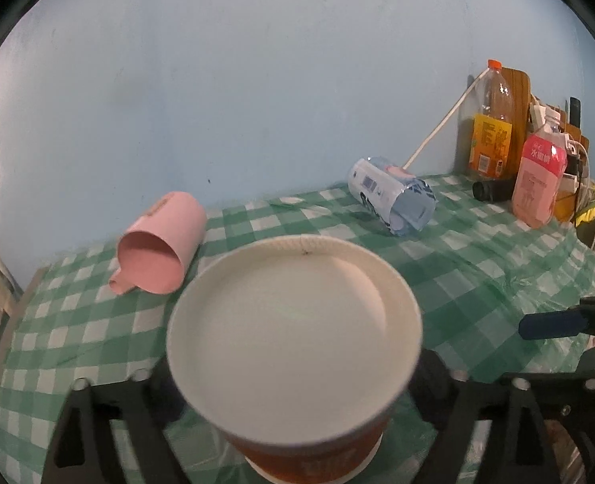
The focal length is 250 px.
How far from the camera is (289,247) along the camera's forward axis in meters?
0.075

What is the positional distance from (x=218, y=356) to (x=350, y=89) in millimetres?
380

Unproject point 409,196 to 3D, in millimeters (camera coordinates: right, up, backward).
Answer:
(118, 49, -237)

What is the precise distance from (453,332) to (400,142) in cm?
33.9

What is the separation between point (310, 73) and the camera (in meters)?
0.287

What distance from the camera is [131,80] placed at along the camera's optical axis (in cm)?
21.7

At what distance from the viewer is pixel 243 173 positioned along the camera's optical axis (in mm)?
344

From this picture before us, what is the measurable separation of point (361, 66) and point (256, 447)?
416mm

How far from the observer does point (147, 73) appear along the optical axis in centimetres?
22.2

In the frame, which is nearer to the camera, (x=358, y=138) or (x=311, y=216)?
(x=311, y=216)

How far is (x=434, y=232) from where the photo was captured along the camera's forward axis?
0.882 feet

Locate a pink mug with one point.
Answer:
(162, 245)

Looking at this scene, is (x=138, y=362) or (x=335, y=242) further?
(x=138, y=362)

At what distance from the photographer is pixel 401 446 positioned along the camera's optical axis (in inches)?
3.71

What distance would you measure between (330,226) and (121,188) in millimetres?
311

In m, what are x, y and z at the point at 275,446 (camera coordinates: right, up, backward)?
(-0.004, -0.037, -0.033)

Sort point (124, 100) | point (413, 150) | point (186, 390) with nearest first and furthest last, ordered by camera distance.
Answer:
point (186, 390)
point (124, 100)
point (413, 150)

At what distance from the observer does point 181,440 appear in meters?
0.102
